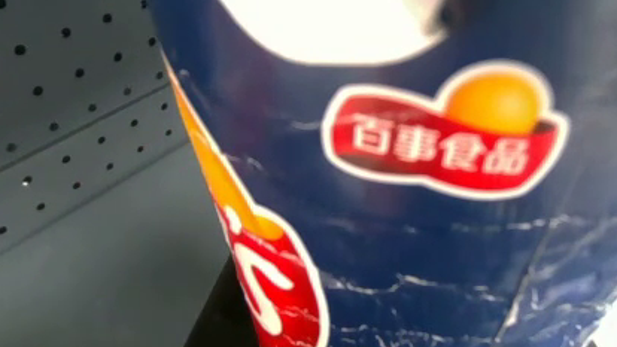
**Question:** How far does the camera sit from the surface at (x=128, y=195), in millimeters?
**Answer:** around 342mm

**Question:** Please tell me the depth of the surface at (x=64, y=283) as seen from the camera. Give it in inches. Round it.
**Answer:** around 11in

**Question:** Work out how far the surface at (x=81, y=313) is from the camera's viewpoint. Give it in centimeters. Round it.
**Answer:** around 28cm

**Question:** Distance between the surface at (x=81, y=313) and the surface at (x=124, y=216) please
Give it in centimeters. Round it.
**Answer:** around 7cm

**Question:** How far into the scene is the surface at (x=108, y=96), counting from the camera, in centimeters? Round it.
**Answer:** around 30cm

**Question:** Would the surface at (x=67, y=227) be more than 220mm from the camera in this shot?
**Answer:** yes

